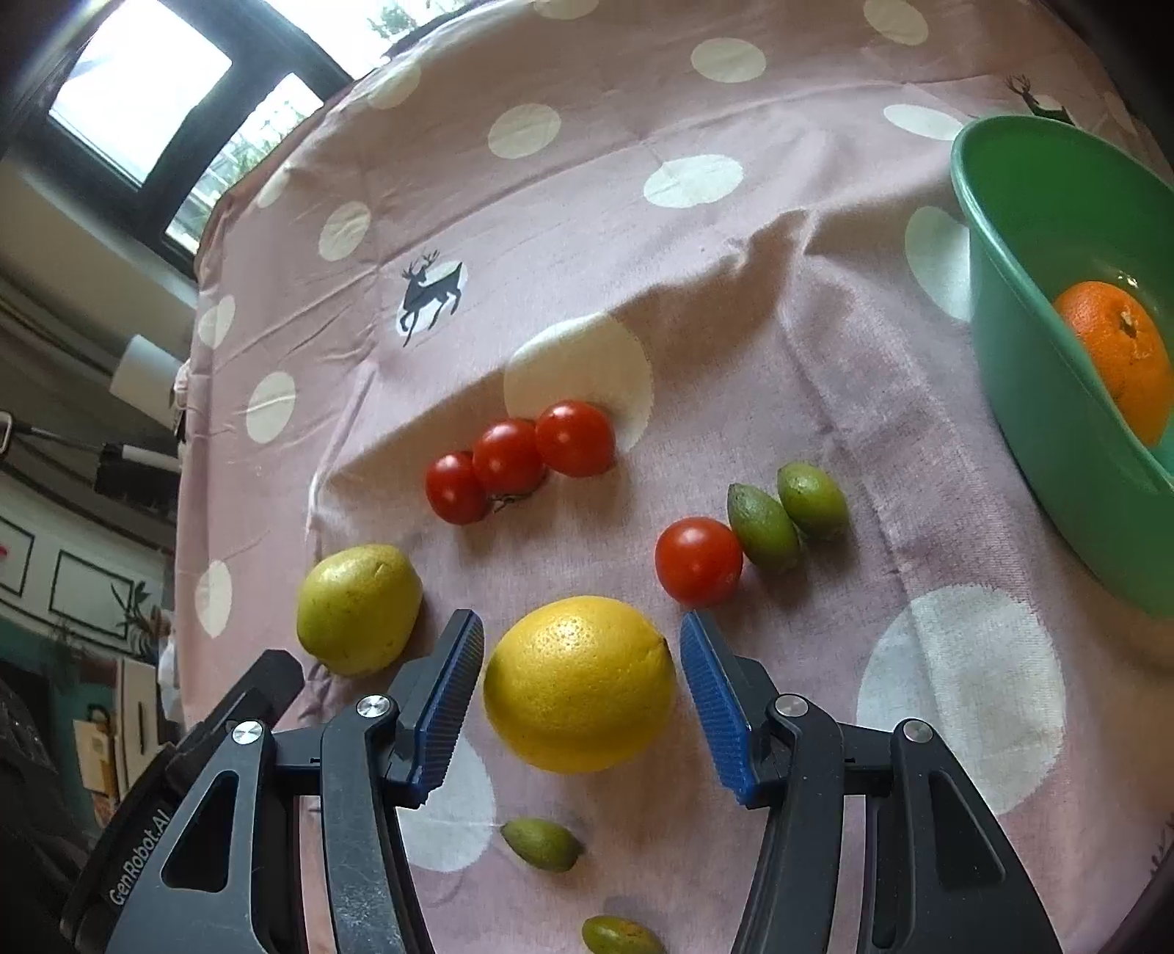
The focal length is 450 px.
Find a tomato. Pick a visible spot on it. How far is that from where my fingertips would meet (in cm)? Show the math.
Where the fingertips would meet: at (587, 627), depth: about 12.9 cm
Tomato: at (698, 555), depth: about 12.4 cm
Forward = object depth - fingertip depth = 12.4 - 12.9 = -0.5 cm
Right of the fingertips: about 3.1 cm
Down from the fingertips: about -2.2 cm
Total distance = sqrt(forward^2 + right^2 + down^2) = sqrt((-0.5)^2 + 3.1^2 + (-2.2)^2) = 3.8 cm
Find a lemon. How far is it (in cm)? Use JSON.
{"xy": [580, 684], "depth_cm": 9.9}
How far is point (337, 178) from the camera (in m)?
0.32
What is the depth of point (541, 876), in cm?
12.1
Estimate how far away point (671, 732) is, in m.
0.13
